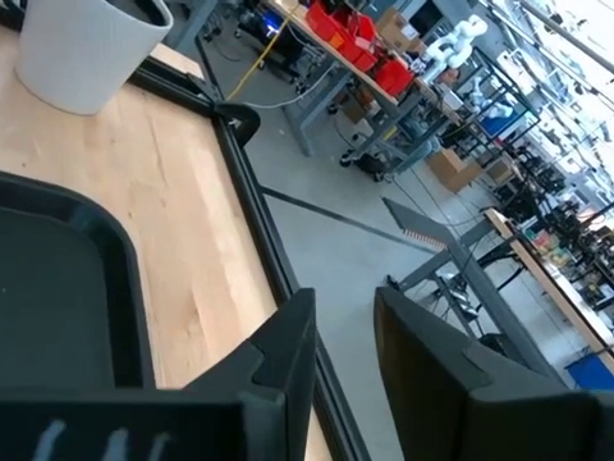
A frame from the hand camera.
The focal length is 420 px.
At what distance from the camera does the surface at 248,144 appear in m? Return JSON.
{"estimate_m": 2.63}
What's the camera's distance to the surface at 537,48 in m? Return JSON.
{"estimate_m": 4.54}
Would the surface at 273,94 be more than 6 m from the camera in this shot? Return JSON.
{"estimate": false}
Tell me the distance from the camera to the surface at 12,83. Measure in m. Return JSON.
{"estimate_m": 0.41}
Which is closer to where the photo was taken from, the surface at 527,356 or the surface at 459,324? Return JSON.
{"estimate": "surface at 527,356"}
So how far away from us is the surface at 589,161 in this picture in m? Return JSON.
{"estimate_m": 4.17}
